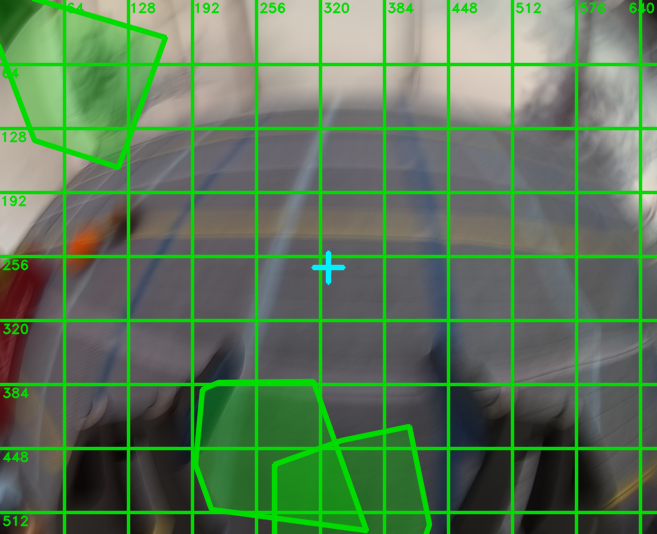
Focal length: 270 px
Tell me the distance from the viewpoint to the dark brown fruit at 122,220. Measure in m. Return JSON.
{"estimate_m": 0.199}
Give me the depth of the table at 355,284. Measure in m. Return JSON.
{"estimate_m": 0.153}
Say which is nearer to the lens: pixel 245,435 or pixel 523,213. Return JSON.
{"estimate": "pixel 245,435"}
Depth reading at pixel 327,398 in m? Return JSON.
{"estimate_m": 0.113}
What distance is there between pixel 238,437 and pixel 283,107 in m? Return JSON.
{"estimate_m": 0.463}
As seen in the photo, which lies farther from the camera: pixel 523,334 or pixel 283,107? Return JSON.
{"estimate": "pixel 283,107"}
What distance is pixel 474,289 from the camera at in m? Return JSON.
{"estimate_m": 0.142}
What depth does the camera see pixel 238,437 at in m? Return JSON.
{"estimate_m": 0.101}
